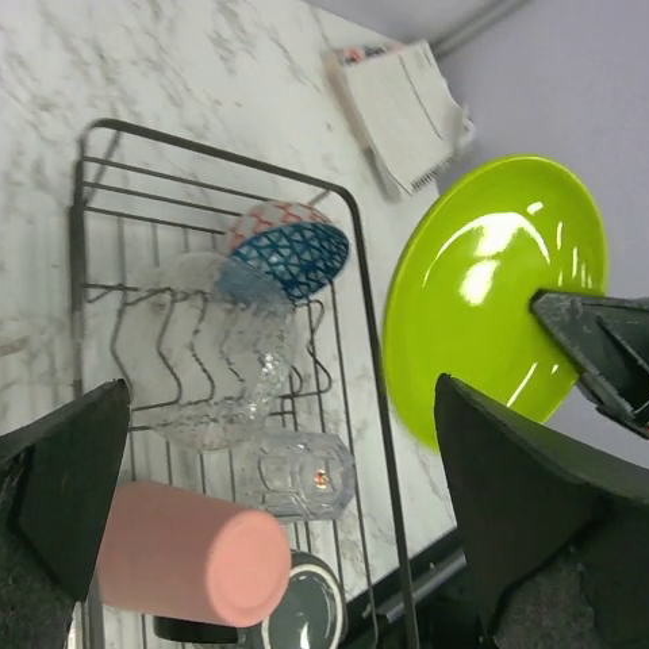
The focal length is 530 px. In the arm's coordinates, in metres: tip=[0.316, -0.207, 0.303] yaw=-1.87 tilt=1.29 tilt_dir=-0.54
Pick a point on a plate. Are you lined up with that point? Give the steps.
Plate: pixel (514, 230)
Spot straight below the gripper: (12, 459)
Gap right in the picture ≈ 0.145 m
Gap up in the picture ≈ 0.099 m
Picture right, in the arm's axes = (cos(yaw), sin(yaw)) = (cos(-1.87), sin(-1.87)) = (-0.295, -0.956)
Picture up, in the arm's axes = (-sin(yaw), cos(yaw)) = (0.956, -0.295)
Move = gap right × picture right + gap up × picture up = 0.145 × (-0.295, -0.956) + 0.099 × (0.956, -0.295) = (0.052, -0.168) m
New position = tip + move = (0.316, -0.207) + (0.052, -0.168) = (0.368, -0.375) m
Distance to move = √(0.052² + (-0.168)²) = 0.176 m
Lined up (within 0.02 m)? 0.176 ≥ 0.02, so no
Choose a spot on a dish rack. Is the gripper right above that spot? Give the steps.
Dish rack: pixel (160, 195)
Spot straight below the gripper: (12, 459)
Gap right in the picture ≈ 0.086 m
Gap up in the picture ≈ 0.237 m
Picture right, in the arm's axes = (cos(yaw), sin(yaw)) = (cos(-1.87), sin(-1.87)) = (-0.295, -0.956)
Picture up, in the arm's axes = (-sin(yaw), cos(yaw)) = (0.956, -0.295)
Move = gap right × picture right + gap up × picture up = 0.086 × (-0.295, -0.956) + 0.237 × (0.956, -0.295) = (0.201, -0.152) m
New position = tip + move = (0.316, -0.207) + (0.201, -0.152) = (0.517, -0.359) m
Distance to move = √(0.201² + (-0.152)²) = 0.252 m
Lined up (within 0.02 m)? 0.252 ≥ 0.02, so no
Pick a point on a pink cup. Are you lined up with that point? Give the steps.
Pink cup: pixel (184, 555)
Spot straight below the gripper: (12, 459)
Gap right in the picture ≈ 0.062 m
Gap up in the picture ≈ -0.055 m
Picture right, in the arm's axes = (cos(yaw), sin(yaw)) = (cos(-1.87), sin(-1.87)) = (-0.295, -0.956)
Picture up, in the arm's axes = (-sin(yaw), cos(yaw)) = (0.956, -0.295)
Move = gap right × picture right + gap up × picture up = 0.062 × (-0.295, -0.956) + (-0.055) × (0.956, -0.295) = (-0.071, -0.043) m
New position = tip + move = (0.316, -0.207) + (-0.071, -0.043) = (0.245, -0.250) m
Distance to move = √((-0.071)² + (-0.043)²) = 0.083 m
Lined up (within 0.02 m)? 0.083 ≥ 0.02, so no
